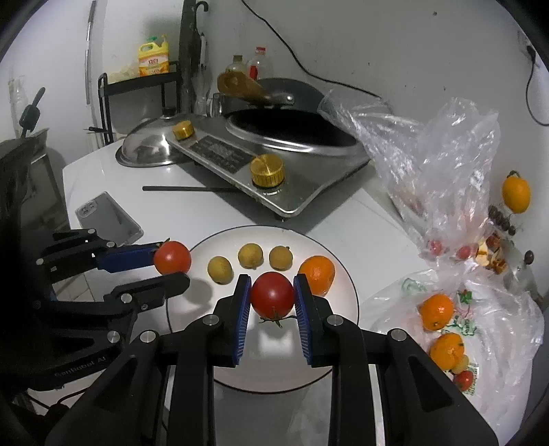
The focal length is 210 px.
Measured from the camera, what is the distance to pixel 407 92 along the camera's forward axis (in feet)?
1.315

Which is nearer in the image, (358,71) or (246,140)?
(246,140)

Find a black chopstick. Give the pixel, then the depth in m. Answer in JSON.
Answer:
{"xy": [189, 188], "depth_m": 0.339}

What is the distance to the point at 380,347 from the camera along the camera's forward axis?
63mm

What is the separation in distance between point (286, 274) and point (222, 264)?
7.0 cm

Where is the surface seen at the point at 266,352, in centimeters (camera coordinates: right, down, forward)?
(-0.4, 11.1, 16.0)

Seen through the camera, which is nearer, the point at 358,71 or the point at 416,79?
the point at 416,79

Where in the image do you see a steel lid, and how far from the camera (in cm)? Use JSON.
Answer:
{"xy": [148, 147], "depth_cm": 42.6}

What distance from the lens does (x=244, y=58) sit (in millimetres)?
627

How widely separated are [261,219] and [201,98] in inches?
33.07

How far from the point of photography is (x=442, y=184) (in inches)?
9.58

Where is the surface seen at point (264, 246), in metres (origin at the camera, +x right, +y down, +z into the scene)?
(-0.007, 0.025, 0.238)

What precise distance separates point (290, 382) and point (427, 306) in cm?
17.3

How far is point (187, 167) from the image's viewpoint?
1.316 ft

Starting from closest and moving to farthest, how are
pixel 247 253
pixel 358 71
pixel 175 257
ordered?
pixel 175 257, pixel 247 253, pixel 358 71

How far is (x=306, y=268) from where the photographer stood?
19.6cm

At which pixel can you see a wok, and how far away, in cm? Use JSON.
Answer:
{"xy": [292, 137], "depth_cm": 31.3}

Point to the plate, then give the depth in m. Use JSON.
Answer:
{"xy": [330, 308], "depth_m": 0.090}

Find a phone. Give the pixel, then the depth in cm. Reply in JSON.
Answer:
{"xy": [108, 219], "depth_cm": 25.4}

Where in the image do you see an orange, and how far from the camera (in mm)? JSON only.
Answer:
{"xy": [317, 271], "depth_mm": 191}

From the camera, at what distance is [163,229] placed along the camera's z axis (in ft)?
0.868

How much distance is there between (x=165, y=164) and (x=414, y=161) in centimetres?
50.0

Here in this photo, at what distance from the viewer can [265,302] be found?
0.348 feet
